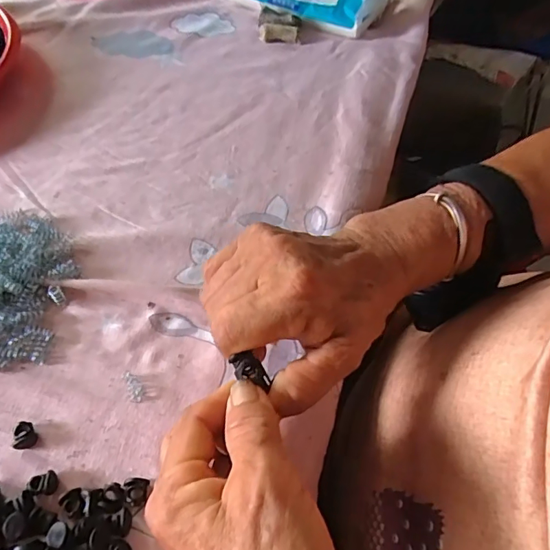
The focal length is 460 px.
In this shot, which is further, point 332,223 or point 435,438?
point 332,223

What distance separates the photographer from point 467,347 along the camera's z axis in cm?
25.4

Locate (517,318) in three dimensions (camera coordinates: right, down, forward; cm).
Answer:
(12.7, 2.5, 25.1)

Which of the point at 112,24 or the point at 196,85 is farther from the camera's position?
the point at 112,24

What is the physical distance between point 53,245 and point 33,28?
0.30m

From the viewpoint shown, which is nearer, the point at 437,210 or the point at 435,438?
the point at 435,438

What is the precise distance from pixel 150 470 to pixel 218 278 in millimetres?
109

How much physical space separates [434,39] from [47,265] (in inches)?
38.74

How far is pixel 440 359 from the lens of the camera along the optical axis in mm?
264

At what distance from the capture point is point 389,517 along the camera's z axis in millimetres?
238

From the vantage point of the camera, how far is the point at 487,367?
23.1 centimetres

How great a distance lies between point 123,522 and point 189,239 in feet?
0.61

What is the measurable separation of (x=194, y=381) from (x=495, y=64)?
104.4cm

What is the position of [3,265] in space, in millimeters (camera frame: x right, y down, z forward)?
(-177, -5, 294)

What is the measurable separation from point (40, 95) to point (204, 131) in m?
0.16

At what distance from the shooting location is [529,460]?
18.8 cm

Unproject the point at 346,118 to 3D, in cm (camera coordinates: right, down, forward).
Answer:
(6.1, -13.3, 42.5)

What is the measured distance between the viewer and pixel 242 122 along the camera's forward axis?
0.41 metres

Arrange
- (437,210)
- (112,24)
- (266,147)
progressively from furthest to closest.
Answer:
1. (112,24)
2. (266,147)
3. (437,210)

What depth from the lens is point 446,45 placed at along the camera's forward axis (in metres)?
1.04

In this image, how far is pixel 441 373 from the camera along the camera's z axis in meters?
0.26

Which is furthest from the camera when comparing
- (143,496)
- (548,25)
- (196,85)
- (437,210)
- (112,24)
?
(548,25)

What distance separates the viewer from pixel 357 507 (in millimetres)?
258
